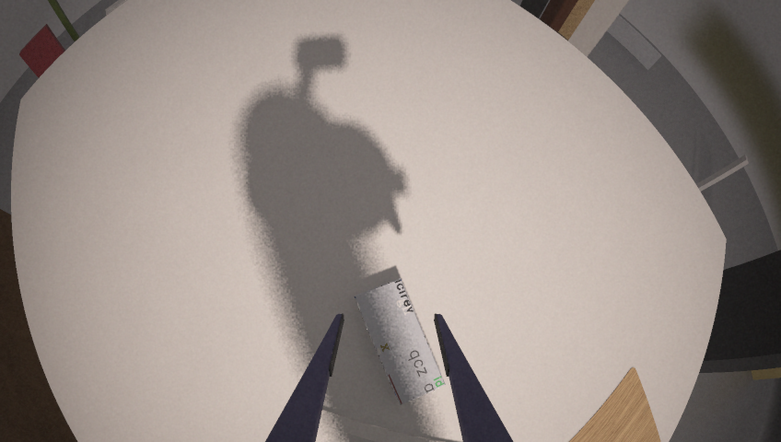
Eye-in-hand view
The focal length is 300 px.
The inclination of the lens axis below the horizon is 70 deg.
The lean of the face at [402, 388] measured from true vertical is 90 deg.
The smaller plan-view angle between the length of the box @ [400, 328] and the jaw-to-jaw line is 68 deg.
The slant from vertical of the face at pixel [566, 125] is 90 deg.
